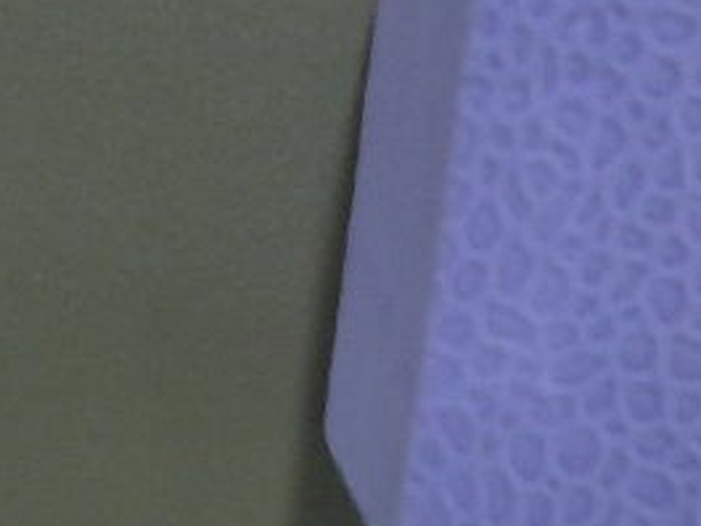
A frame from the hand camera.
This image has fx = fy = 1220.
Q: Depth of the spot at pixel [263, 294] from the viewer in cm?
A: The spot at pixel [263, 294] is at a depth of 16.4 centimeters.
Q: Which is the closer of the two, the spot at pixel [575, 400] or the spot at pixel [302, 387]?
A: Of the spot at pixel [575, 400] and the spot at pixel [302, 387], the lower depth value goes to the spot at pixel [575, 400].
Q: the camera and the spot at pixel [427, 448] less than 5 centimeters apart? True or false?
A: false
